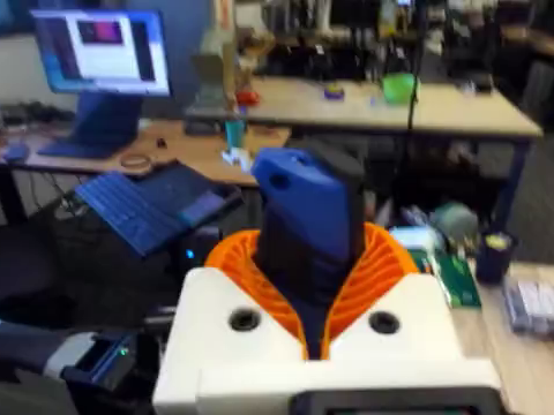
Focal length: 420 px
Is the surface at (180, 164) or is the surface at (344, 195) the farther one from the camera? the surface at (180, 164)
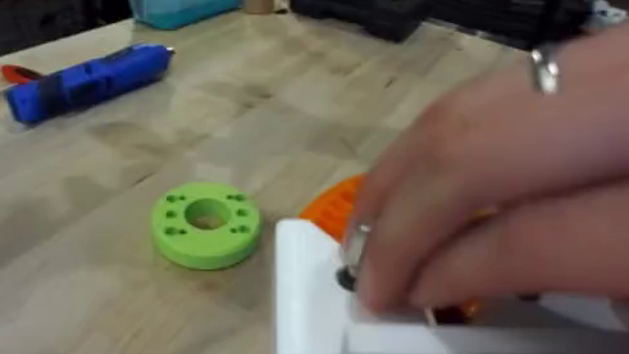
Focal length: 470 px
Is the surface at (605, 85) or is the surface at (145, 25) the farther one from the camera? the surface at (145, 25)
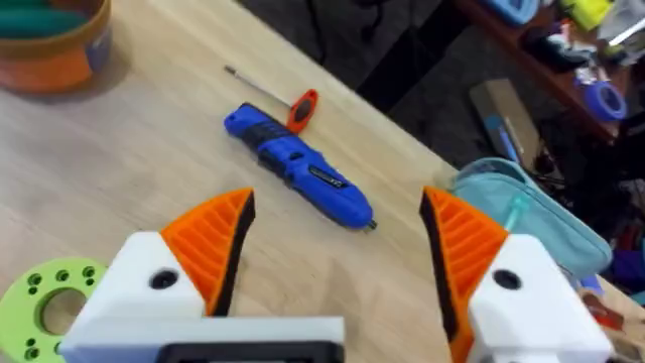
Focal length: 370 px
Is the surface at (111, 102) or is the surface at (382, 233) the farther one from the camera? the surface at (382, 233)
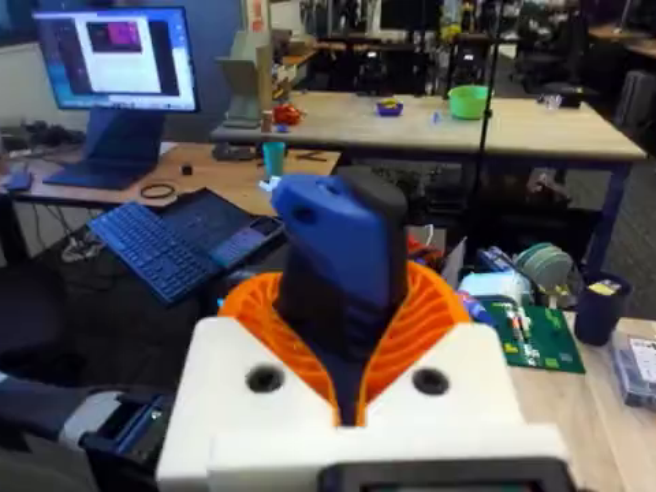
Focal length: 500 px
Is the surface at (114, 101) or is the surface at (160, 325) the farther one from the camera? the surface at (160, 325)
